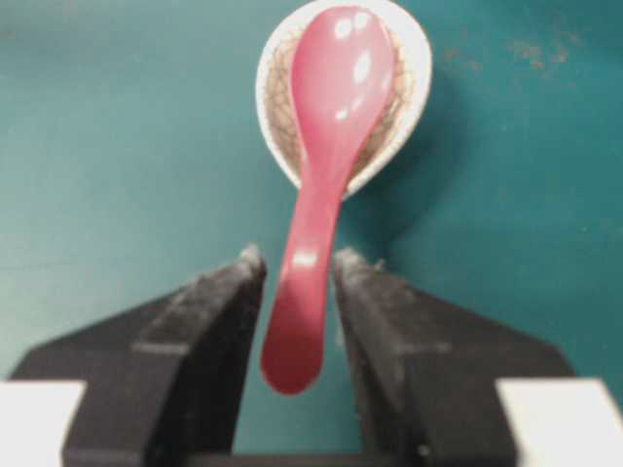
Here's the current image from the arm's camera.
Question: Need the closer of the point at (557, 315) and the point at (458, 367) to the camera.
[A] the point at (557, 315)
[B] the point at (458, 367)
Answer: B

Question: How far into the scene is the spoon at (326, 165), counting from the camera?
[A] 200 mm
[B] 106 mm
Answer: A

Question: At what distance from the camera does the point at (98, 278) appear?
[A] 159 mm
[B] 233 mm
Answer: B

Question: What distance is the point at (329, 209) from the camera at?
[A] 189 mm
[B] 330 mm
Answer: A

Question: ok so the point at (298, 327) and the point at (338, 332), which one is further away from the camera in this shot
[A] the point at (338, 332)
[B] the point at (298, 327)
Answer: A

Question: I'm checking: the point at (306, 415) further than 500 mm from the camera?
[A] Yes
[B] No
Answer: B

